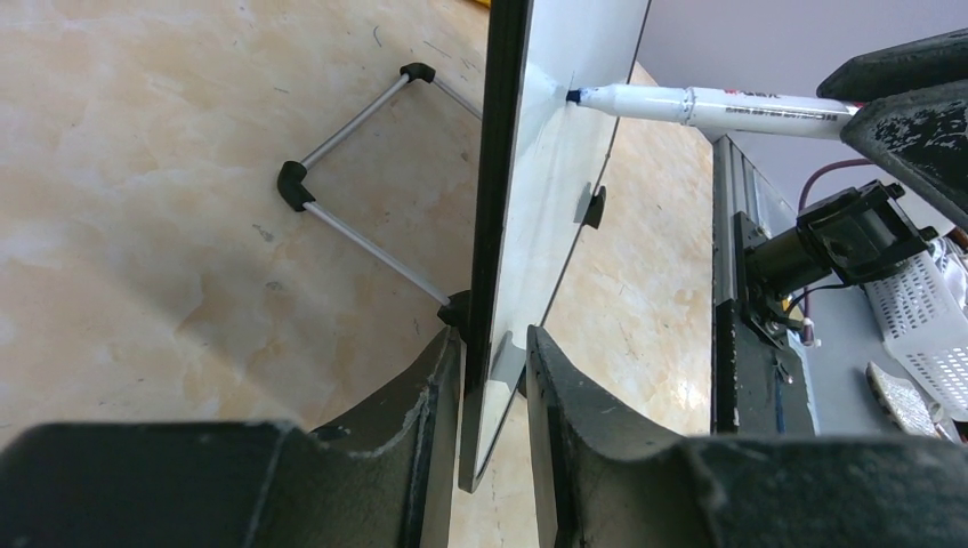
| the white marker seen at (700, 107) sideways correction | right 5.3 cm |
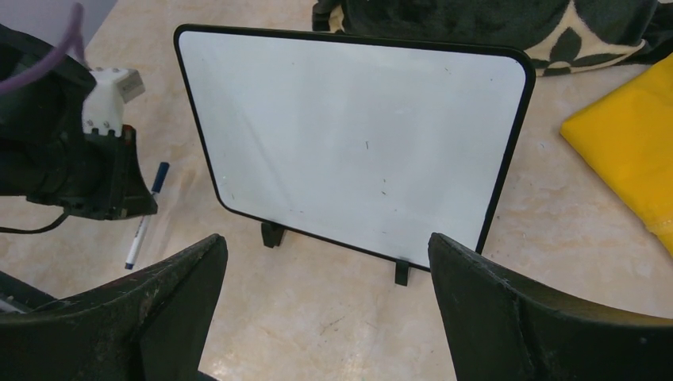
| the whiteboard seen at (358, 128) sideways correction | right 2.2 cm |
